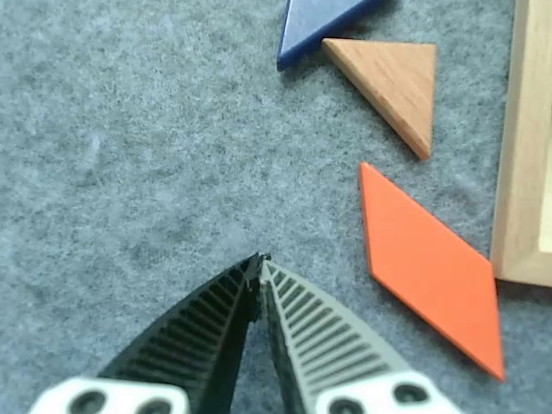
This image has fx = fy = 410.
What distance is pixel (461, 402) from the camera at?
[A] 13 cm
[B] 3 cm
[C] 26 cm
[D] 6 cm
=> [A] 13 cm
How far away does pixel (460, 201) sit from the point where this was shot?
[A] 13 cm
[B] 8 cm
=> [A] 13 cm
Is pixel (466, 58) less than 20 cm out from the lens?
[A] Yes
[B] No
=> [A] Yes
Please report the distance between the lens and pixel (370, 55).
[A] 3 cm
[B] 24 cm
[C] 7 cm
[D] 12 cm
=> [D] 12 cm
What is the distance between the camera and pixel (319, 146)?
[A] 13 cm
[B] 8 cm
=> [A] 13 cm
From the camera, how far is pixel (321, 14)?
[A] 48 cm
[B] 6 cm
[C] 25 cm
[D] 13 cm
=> [D] 13 cm
